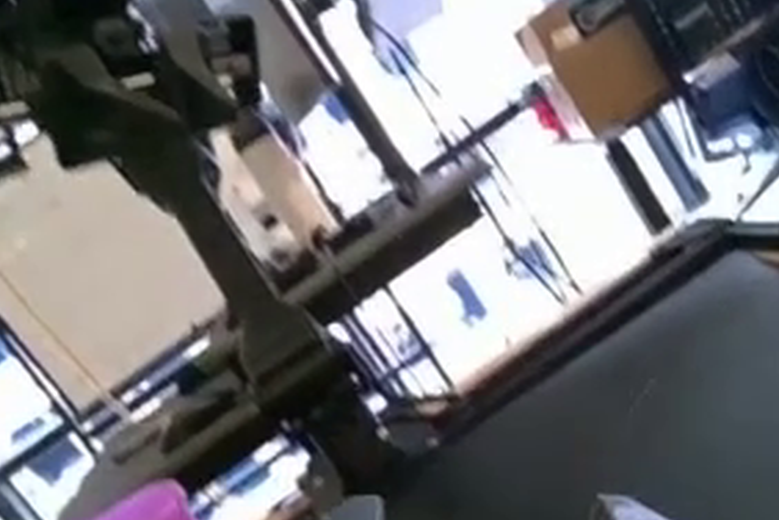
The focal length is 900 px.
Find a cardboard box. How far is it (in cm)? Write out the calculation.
Position in the image: (584, 42)
Opposite edges: (558, 0), (631, 123)
Size in the image = √((631 − 558)² + (123 − 0)²) = 143 px
Actual size ≈ 37.0 cm
Distance from the camera = focal length × actual size / size in the image = 900 × 37.0 / 143 = 232.9 cm
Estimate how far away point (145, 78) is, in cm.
48.9
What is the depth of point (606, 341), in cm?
75.8
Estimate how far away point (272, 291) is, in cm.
73.7
